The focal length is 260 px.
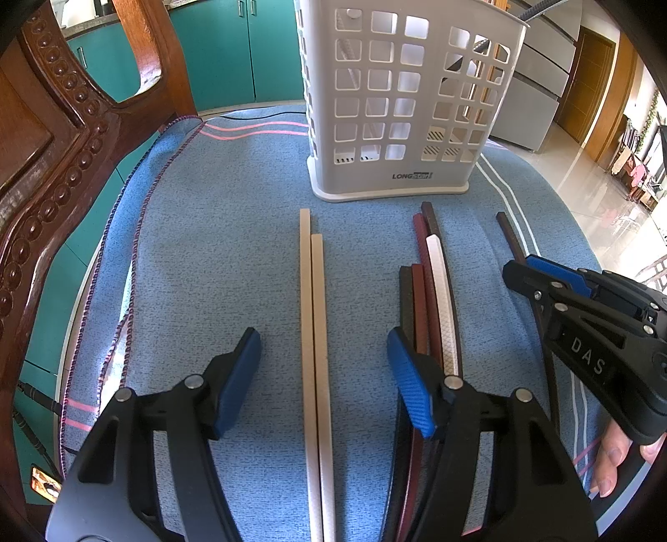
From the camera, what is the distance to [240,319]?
4.98 inches

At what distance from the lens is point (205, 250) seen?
5.80 inches

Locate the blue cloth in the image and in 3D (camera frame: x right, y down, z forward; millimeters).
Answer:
(200,259), at (-73, -6, 144)

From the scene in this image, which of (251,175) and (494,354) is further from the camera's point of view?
(251,175)

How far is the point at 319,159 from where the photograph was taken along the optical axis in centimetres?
15.4

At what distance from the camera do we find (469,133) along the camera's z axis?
137 mm

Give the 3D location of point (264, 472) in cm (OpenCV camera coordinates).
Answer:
(-2.5, 9.0, 8.5)

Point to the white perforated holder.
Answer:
(400, 96)

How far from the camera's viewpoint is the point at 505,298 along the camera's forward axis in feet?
0.427

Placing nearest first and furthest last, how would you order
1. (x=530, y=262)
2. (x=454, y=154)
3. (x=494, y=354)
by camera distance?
1. (x=494, y=354)
2. (x=530, y=262)
3. (x=454, y=154)

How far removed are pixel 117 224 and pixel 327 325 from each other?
160 mm

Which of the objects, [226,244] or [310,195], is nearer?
[226,244]

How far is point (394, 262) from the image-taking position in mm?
148

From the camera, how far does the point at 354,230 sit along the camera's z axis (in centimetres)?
16.2

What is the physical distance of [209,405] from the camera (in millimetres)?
67

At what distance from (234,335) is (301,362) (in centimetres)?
3.7

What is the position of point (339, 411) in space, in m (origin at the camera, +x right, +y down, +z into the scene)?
(0.008, 0.065, 0.104)

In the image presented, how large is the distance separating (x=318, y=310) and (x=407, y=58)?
14.3 cm

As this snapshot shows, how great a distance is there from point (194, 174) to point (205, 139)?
4.8 cm
